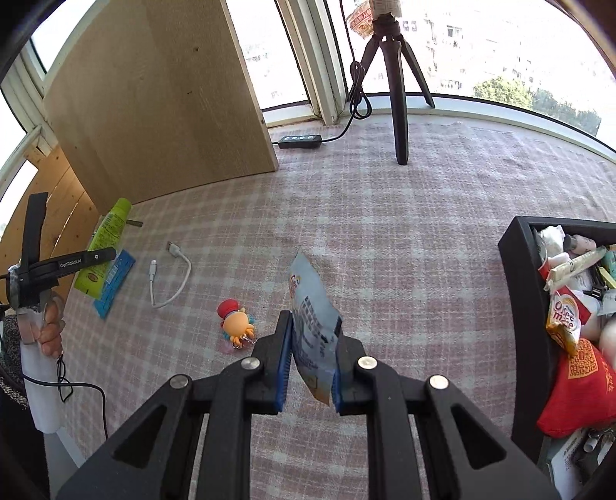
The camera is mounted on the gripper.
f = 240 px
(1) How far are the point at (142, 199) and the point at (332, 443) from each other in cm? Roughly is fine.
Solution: 51cm
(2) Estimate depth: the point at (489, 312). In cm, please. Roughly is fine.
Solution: 16cm
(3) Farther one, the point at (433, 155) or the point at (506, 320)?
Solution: the point at (433, 155)
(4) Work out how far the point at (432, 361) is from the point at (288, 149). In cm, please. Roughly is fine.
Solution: 33cm
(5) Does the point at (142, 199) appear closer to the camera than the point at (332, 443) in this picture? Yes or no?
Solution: no
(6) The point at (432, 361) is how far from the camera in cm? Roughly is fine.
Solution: 15cm
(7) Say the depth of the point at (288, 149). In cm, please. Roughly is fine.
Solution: 33cm
